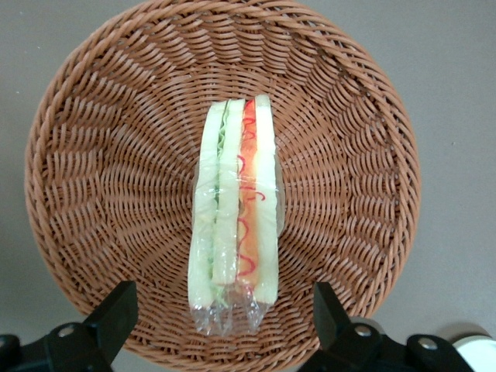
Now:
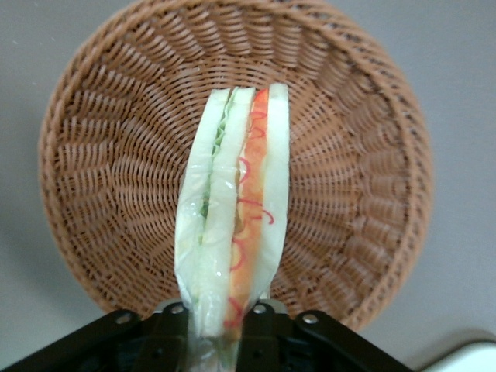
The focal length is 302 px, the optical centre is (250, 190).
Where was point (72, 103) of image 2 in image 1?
[62, 110]
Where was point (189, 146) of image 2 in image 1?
[182, 152]
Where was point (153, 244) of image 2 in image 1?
[145, 254]
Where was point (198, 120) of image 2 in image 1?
[191, 126]
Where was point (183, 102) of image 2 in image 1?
[175, 109]
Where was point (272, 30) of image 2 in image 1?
[263, 38]
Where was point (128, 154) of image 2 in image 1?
[118, 162]
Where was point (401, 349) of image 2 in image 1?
hidden
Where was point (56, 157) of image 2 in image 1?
[44, 166]
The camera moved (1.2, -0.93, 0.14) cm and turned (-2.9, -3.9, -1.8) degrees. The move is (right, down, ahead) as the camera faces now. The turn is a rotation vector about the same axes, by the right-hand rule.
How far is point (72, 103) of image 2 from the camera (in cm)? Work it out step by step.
In image 1: (62, 110)
Lens distortion: small
With the camera's turn undone = (62, 110) rotated by (2.9, 3.9, 1.8) degrees = (90, 91)
Shift in x = 90 - 72 = 18 px
Pixels from centre = 90 - 250 = -160 px
Depth = (focal length * move right - pixels from centre * move ahead) / shift = (302 * 1.2 - (-160) * 0.14) / 18 = (362.4 - (-22.4)) / 18 = 384.8 / 18 = 21.4 cm
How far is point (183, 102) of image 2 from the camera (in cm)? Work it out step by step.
In image 1: (175, 109)
Lens distortion: small
With the camera's turn undone = (175, 109) rotated by (2.9, 3.9, 1.8) degrees = (198, 92)
Shift in x = 198 - 183 = 15 px
Pixels from centre = 198 - 250 = -52 px
Depth = (focal length * move right - pixels from centre * move ahead) / shift = (302 * 1.2 - (-52) * 0.14) / 15 = (362.4 - (-7.28)) / 15 = 369.68 / 15 = 24.6 cm
